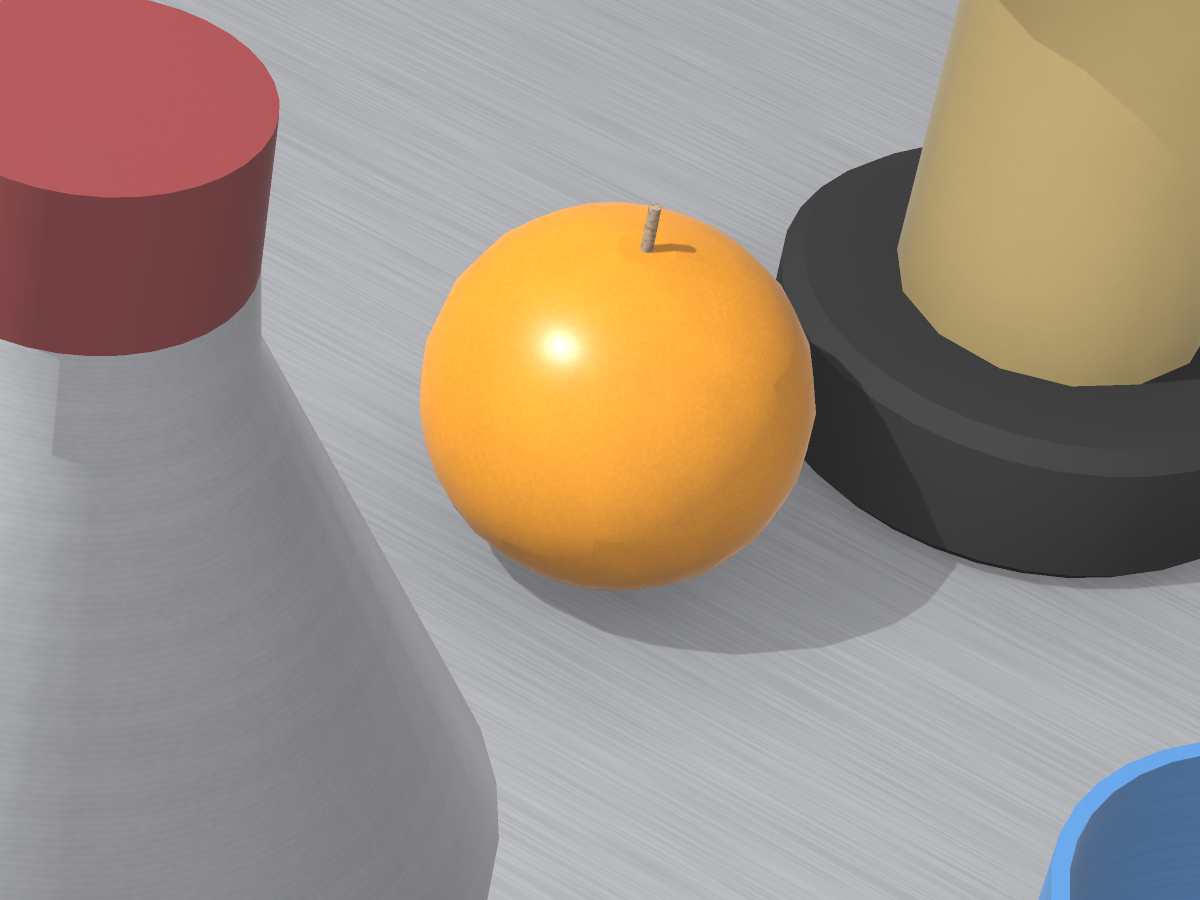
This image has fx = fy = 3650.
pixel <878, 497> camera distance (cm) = 76.5
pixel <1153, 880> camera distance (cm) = 62.7
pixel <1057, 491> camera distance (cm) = 74.8
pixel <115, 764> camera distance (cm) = 30.9
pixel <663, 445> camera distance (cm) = 69.5
